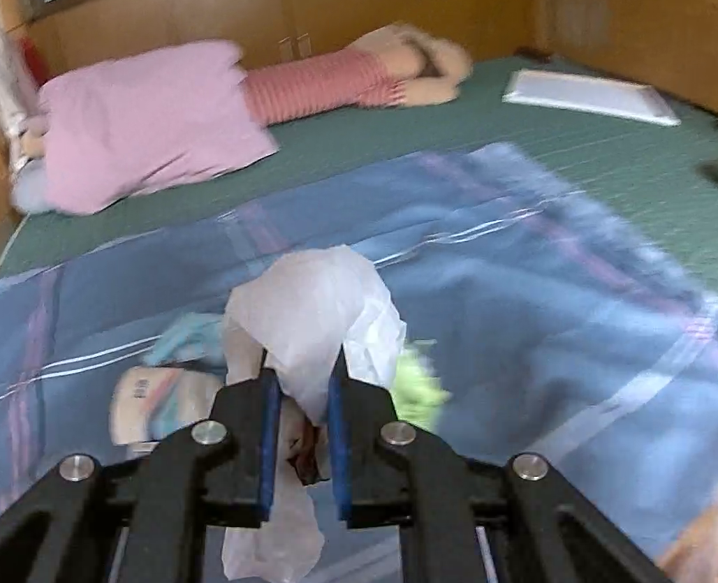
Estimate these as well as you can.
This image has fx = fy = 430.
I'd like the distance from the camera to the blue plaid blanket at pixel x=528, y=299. That's 44.5 cm.
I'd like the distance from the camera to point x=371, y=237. That's 56.5 cm.
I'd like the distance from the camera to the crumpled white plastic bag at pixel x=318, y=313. That's 11.2 cm.
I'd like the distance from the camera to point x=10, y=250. That's 64.7 cm.
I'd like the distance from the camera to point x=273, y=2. That's 113.2 cm.
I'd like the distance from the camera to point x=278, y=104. That's 97.9 cm.
